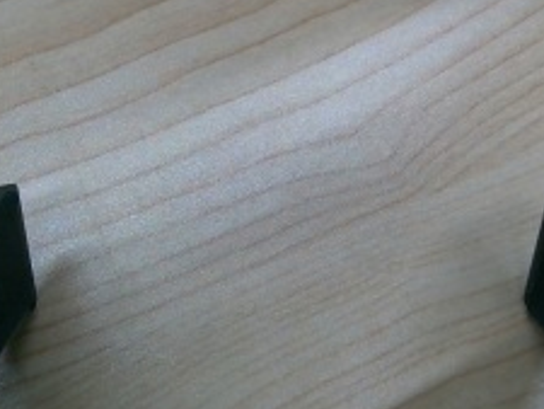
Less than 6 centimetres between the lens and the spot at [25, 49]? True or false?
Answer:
False.
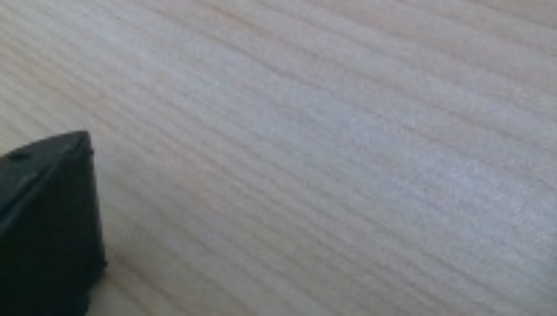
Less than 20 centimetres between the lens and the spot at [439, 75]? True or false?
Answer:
True.
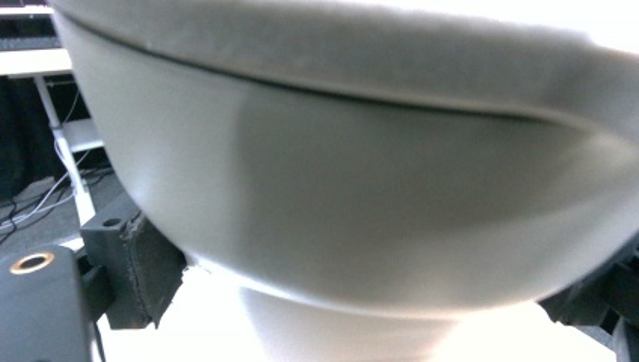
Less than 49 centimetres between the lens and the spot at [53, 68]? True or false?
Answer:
False.
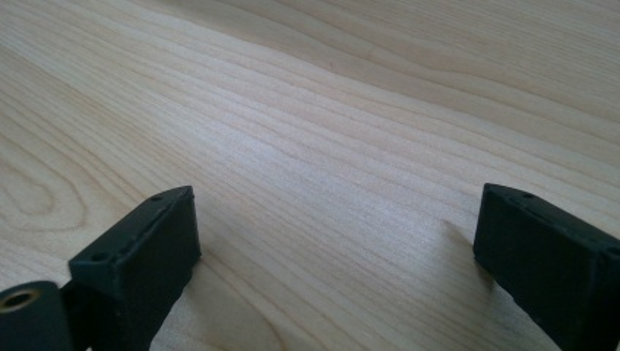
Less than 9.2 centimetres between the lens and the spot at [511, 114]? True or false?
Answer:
False.
